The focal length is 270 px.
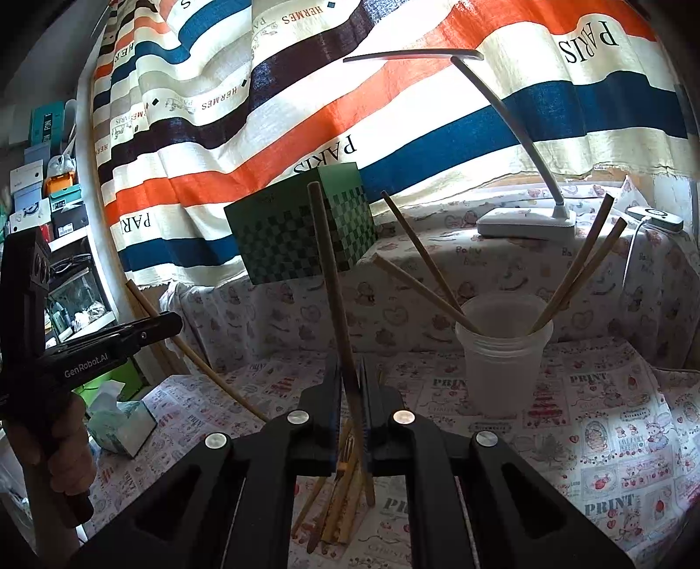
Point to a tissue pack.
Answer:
(120, 423)

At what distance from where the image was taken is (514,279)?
0.903 feet

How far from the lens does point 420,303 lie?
33.9cm

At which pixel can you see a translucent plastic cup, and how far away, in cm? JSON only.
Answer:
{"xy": [503, 355], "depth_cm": 18.9}

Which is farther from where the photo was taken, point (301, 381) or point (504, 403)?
point (301, 381)

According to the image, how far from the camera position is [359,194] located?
0.38 metres

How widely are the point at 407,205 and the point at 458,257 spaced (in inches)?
5.86

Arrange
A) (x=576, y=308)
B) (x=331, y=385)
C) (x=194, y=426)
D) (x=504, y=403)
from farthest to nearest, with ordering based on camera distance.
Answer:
1. (x=194, y=426)
2. (x=576, y=308)
3. (x=504, y=403)
4. (x=331, y=385)

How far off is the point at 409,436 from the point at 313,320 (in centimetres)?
35.2

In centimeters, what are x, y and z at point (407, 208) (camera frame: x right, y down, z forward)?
(9.2, -13.8, 40.3)

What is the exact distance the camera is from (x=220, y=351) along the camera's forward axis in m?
0.56

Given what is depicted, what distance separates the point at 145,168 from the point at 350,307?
0.54 meters

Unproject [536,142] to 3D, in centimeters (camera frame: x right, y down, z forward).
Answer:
(21.8, -17.9, 21.9)

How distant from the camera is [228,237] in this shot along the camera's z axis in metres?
0.46

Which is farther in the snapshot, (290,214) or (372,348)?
(372,348)

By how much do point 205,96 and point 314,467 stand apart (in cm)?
62.7

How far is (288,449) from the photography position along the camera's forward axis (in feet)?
0.21

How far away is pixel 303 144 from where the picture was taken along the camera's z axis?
40.0 cm

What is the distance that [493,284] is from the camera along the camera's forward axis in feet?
0.95
